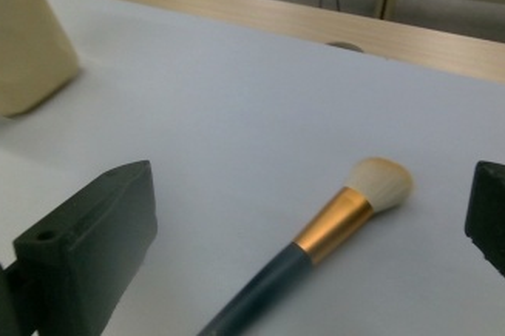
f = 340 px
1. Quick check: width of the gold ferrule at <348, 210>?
1.9 centimeters.
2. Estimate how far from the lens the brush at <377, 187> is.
18.8 centimeters.
